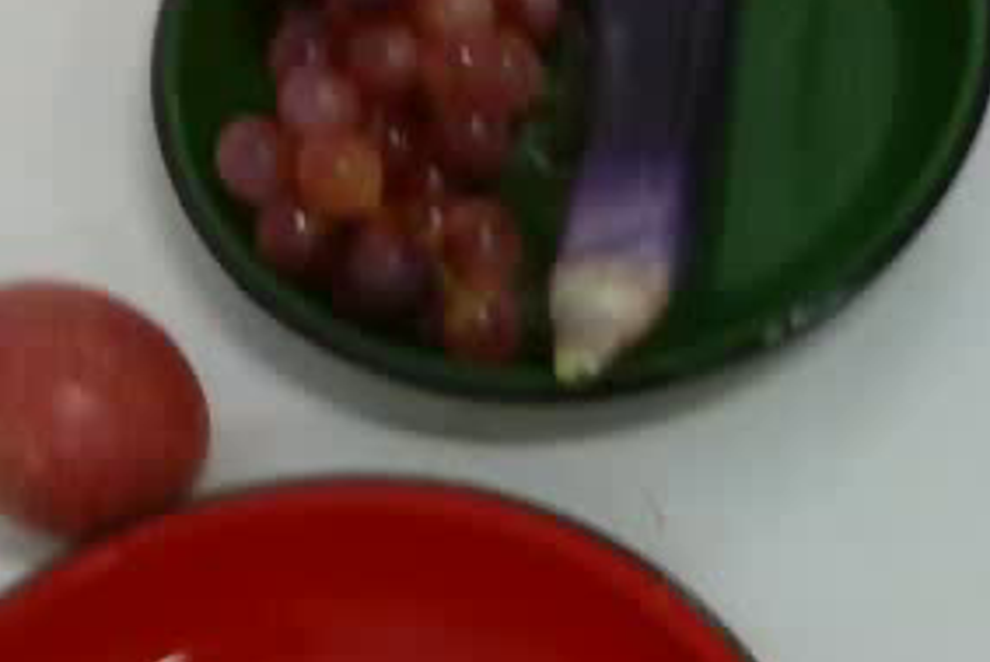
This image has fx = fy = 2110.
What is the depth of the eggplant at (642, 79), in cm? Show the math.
Physical span ≈ 3.5 cm
Edge pixels: (594, 74), (726, 90)
Span in pixels = sqrt((726 - 594)^2 + (90 - 74)^2) = 133 px
Depth = focal length * physical span / span in pixels = 2110 * 3.5 / 133 = 55.5 cm
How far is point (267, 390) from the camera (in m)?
0.548
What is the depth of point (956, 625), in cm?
50.9
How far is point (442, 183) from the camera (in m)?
0.549
